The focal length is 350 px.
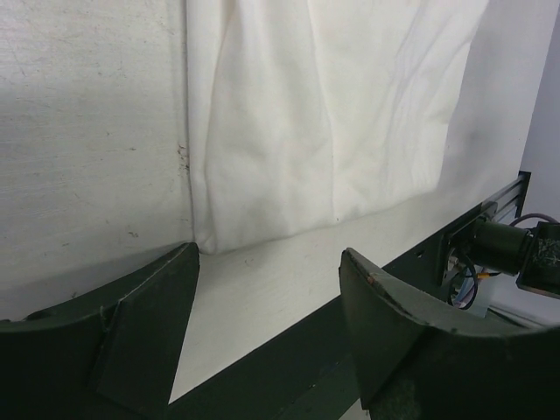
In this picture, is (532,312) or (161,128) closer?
(161,128)

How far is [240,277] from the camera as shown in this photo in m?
0.175

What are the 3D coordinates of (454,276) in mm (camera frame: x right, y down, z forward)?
(228, 80, 441)

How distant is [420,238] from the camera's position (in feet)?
1.133

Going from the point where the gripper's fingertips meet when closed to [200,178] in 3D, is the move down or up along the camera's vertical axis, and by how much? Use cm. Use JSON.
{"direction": "up", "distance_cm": 3.2}

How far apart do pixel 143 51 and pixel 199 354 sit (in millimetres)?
136

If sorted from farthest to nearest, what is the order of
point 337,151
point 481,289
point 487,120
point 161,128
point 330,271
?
1. point 481,289
2. point 487,120
3. point 330,271
4. point 337,151
5. point 161,128

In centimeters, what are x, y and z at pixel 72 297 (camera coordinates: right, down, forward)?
(-7.2, 2.9, 11.9)

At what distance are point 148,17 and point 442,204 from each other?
13.23 inches

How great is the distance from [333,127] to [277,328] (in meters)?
0.124

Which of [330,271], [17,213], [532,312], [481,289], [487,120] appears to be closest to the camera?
[17,213]

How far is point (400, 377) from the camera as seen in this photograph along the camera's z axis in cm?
7.3

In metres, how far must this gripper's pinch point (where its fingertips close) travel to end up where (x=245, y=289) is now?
0.040

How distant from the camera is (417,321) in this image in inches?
2.76

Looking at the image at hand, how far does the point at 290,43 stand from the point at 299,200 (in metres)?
0.079

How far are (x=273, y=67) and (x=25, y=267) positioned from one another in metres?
0.120

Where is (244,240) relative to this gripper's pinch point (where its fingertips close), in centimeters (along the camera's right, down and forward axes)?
(-1.1, -0.4, 2.0)

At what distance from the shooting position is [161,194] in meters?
0.134

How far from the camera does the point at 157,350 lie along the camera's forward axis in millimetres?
104

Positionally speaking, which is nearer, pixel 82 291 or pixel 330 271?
pixel 82 291

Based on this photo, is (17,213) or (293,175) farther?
(293,175)

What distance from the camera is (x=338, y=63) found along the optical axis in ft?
0.611

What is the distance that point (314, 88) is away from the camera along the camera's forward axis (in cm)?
17.2

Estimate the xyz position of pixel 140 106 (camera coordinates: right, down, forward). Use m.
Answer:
(-0.048, -0.037, 0.119)

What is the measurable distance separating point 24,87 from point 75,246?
0.166 feet

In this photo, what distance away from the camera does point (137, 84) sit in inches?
4.60

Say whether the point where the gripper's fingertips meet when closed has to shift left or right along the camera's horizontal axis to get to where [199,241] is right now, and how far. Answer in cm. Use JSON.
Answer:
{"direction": "left", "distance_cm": 2.9}
